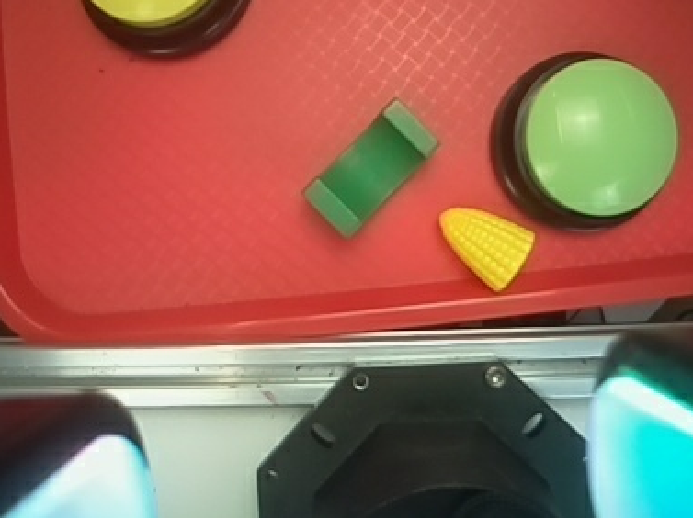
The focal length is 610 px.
[request] In photo terms, if a rope tied to the yellow toy corn at x=488, y=247 is pulled rightwards, does the yellow toy corn at x=488, y=247 move away from the centre or toward the centre?
[reply] Away from the centre.
[request] Relative to the green button at x=602, y=138, is steering to the right a move away from or toward it?
[reply] Toward.
[request] If the image were mirrored left-to-right, which side would the yellow toy corn at x=488, y=247 be on relative to the green button at x=602, y=138, left or right?
[reply] Right.
